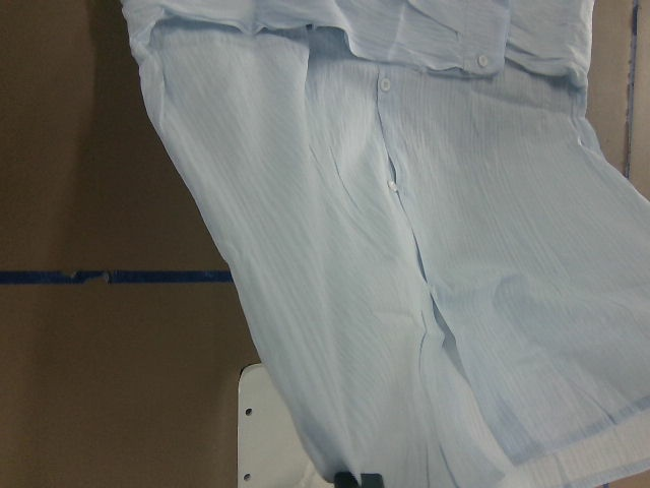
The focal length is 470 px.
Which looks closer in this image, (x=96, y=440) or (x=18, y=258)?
(x=18, y=258)

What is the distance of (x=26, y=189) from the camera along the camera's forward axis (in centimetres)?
36.1

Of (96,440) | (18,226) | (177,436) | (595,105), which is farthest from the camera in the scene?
(595,105)

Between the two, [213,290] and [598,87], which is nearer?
[213,290]

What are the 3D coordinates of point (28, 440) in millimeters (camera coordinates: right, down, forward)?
(-233, 153, 370)

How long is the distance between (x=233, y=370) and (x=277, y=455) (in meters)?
0.09

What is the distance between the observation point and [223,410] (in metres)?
0.43

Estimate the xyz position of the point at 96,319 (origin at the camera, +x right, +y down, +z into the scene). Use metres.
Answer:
(-0.186, 0.059, 0.385)

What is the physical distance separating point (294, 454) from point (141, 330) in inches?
7.17

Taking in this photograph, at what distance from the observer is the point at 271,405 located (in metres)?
0.43

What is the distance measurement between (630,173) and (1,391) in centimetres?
73.5

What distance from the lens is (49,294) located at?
37.1 cm

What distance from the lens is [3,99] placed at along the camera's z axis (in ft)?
1.16

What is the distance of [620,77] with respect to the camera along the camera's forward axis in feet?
2.00

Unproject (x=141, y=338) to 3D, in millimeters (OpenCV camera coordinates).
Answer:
(-155, 77, 399)

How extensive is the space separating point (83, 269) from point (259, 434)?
0.690 ft

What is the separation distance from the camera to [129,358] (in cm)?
39.6

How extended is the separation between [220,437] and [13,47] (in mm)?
360

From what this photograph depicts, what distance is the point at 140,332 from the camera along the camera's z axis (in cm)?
39.9

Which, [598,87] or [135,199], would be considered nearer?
[135,199]

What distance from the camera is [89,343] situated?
0.38m

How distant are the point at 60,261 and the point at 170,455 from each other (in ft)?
0.63

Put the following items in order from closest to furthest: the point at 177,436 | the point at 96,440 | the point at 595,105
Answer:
1. the point at 96,440
2. the point at 177,436
3. the point at 595,105
